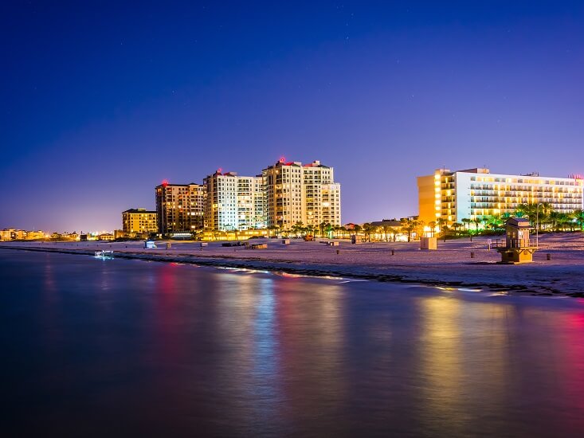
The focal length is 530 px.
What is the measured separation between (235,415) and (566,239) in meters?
78.7

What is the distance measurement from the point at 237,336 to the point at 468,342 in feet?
19.8

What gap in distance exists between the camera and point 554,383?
8998mm

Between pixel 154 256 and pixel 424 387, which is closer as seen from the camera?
pixel 424 387

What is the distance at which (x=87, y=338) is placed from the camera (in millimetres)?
14903

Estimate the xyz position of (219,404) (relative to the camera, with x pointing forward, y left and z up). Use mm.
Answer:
(8117, 1107, -2844)

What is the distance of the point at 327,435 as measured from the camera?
663cm

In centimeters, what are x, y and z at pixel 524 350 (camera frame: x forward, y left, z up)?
(1183, -522, -295)

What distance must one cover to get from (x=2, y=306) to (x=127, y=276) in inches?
651

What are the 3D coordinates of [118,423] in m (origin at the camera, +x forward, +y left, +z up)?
(7.37, 2.40, -2.83)

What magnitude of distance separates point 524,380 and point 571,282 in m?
19.3

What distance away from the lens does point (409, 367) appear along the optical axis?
10.4 m

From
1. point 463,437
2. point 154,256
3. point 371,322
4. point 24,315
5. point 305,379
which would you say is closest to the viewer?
point 463,437

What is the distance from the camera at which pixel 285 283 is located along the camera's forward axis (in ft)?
99.9

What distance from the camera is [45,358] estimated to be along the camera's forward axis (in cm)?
1221

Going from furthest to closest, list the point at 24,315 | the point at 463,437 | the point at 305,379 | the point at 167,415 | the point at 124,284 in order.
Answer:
the point at 124,284 > the point at 24,315 > the point at 305,379 > the point at 167,415 > the point at 463,437

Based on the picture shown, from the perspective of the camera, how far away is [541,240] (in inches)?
3085

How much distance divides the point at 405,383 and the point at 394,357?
225cm

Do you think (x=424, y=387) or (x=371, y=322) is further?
(x=371, y=322)

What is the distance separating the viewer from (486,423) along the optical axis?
7.01 m

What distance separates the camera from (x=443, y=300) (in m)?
21.1

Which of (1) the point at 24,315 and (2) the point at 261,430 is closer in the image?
(2) the point at 261,430

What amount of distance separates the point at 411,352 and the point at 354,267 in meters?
30.3
